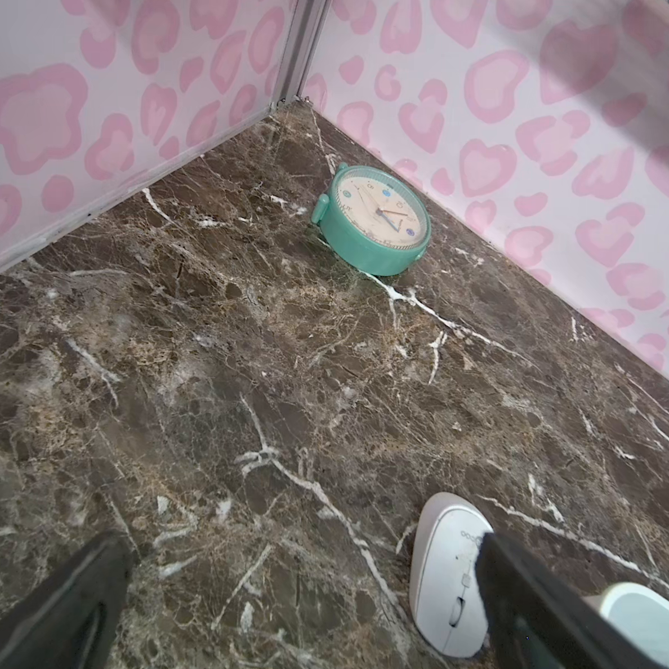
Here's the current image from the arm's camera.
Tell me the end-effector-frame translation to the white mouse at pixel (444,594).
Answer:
0.094 m right, then 0.169 m down, then 0.090 m forward
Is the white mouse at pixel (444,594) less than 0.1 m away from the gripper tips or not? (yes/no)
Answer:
no
